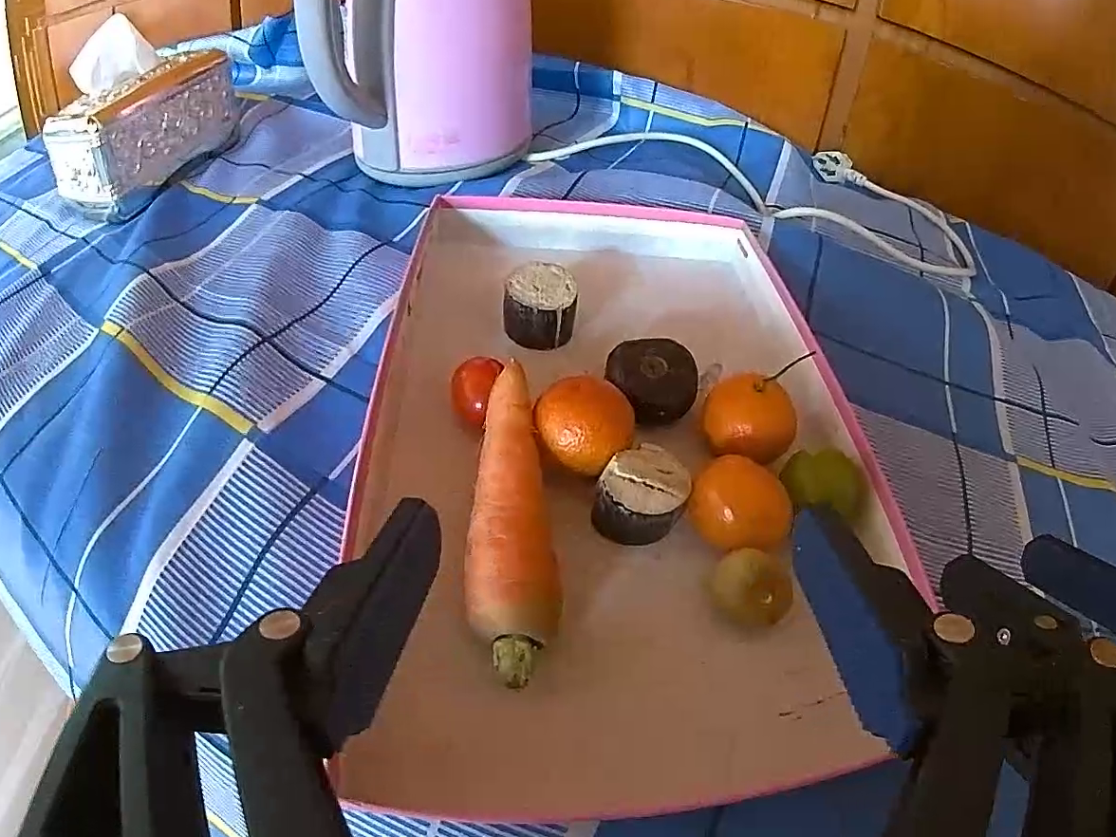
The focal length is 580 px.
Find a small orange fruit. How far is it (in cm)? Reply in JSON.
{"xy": [585, 422], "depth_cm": 20.3}
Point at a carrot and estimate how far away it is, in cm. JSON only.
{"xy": [511, 581], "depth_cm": 15.6}
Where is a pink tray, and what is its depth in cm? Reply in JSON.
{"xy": [654, 709], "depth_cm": 15.7}
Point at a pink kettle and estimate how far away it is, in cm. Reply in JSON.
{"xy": [427, 70], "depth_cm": 33.8}
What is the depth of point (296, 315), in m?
0.270
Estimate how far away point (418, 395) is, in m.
0.237
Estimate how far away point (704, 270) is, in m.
0.342
